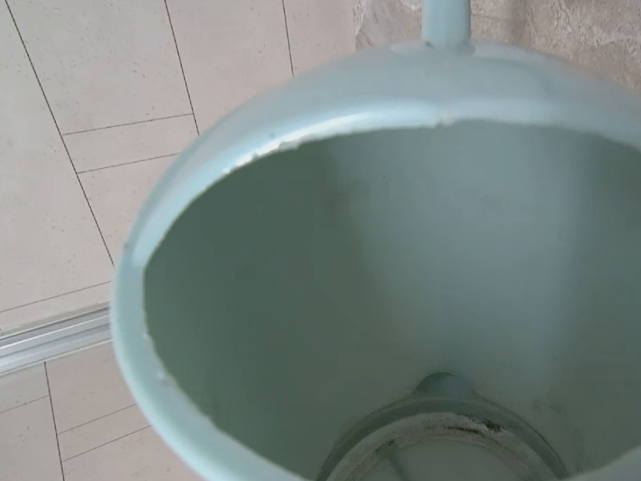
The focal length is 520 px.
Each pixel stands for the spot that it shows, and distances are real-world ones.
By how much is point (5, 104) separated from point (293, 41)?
0.28 m

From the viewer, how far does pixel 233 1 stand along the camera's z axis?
24.85 inches

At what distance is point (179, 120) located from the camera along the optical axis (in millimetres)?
649

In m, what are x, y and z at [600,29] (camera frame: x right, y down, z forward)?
(0.181, -0.127, 0.331)

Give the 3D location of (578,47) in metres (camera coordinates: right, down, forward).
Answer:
(0.176, -0.122, 0.351)

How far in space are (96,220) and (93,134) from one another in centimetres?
8.5

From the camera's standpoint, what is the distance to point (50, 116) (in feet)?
1.97

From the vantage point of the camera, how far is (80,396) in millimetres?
593

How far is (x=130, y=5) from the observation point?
59.9 centimetres

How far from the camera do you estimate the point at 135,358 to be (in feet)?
0.23

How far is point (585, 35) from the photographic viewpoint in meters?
0.34

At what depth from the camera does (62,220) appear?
25.00 inches

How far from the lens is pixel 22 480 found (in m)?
0.51

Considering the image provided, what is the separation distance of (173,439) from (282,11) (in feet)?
2.10

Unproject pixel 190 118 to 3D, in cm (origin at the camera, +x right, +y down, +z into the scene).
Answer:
(-13.3, -11.7, 65.3)
